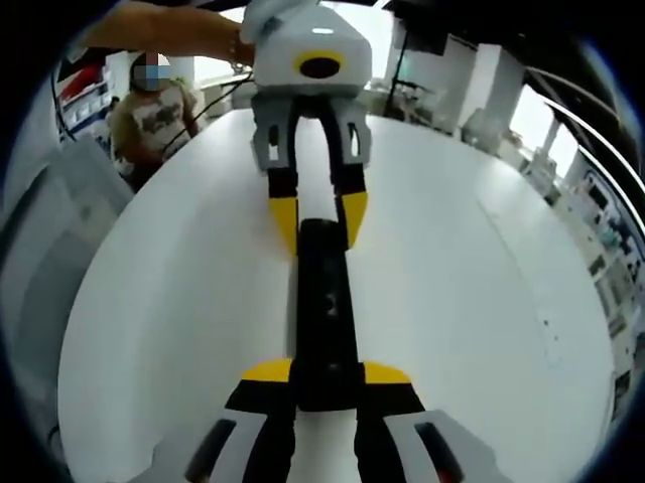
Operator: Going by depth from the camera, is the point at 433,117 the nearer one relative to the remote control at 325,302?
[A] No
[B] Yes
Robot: A
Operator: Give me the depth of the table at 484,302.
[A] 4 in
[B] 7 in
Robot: B
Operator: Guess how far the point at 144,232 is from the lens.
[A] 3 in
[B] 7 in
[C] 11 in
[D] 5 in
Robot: B
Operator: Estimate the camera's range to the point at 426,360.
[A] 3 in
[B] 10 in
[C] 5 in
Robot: C
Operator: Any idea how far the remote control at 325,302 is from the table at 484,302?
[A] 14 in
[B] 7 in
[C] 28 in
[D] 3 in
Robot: B
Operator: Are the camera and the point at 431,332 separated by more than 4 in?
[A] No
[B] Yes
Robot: B
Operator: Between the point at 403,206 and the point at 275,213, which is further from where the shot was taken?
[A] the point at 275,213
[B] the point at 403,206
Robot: B
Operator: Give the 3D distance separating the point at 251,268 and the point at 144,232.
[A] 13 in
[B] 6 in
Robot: B
